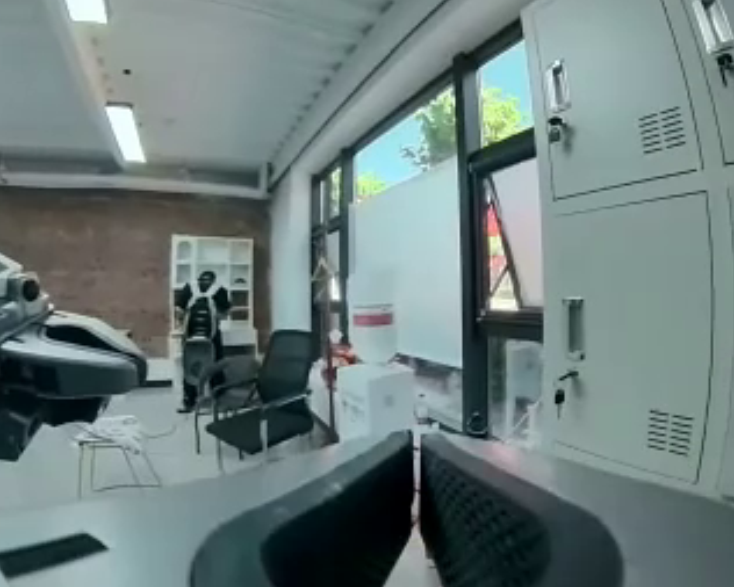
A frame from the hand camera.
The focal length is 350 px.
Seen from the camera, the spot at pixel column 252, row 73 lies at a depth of 2.53 m.
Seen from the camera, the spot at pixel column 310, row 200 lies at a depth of 4.37 m.
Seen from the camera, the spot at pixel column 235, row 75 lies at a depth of 2.54 m.
